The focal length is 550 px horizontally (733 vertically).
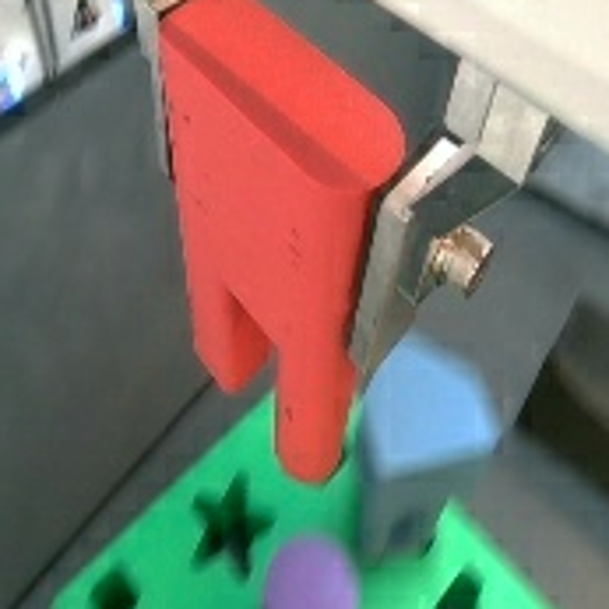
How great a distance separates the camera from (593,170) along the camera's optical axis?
601 mm

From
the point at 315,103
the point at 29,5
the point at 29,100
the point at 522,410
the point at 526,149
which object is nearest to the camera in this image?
the point at 526,149

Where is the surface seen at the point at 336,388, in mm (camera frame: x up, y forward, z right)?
(-18, 160, 9)

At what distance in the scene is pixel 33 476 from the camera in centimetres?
37.1

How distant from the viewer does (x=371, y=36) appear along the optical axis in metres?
0.609

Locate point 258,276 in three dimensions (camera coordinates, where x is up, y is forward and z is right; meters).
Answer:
(0.006, 0.148, -0.012)

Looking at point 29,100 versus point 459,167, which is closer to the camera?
point 459,167

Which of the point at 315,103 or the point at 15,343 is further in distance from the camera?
the point at 15,343

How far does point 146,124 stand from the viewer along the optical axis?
0.443 m

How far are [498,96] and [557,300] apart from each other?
0.494 metres

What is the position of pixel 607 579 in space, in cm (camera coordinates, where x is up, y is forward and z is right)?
(-14.7, 40.8, 21.3)

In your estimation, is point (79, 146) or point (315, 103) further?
point (79, 146)

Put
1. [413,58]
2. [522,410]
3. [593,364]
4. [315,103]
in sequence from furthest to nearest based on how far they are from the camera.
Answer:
[413,58]
[593,364]
[522,410]
[315,103]

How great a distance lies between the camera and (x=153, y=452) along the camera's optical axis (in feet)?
1.422

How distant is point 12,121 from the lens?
1.266 ft

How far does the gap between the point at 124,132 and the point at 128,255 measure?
2.91 inches

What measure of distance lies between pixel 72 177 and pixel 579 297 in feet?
1.398

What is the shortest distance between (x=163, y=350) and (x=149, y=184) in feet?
0.334

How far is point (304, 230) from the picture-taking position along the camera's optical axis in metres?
0.123

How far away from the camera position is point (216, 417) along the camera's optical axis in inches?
17.95

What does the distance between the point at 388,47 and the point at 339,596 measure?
47.3cm

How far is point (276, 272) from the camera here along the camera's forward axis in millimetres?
140

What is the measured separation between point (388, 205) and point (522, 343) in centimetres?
44.6
